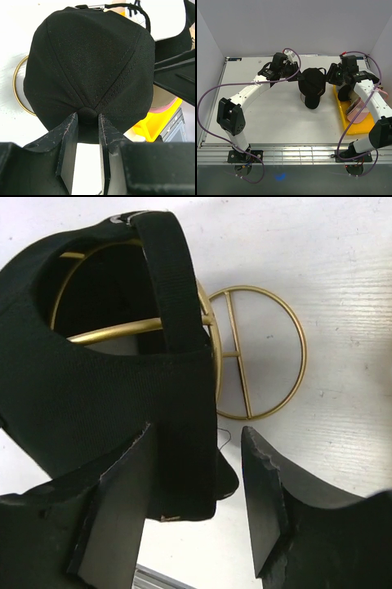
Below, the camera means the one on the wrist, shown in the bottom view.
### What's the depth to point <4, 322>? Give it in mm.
Somewhere near 161 mm.

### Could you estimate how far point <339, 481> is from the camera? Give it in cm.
Depth: 31.3 cm.

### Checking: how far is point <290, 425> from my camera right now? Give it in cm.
Around 33.0 cm.

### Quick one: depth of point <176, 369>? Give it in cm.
That's 14.2 cm.

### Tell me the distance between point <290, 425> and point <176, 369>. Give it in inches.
I get 8.7 in.

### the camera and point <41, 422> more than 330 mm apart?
No.

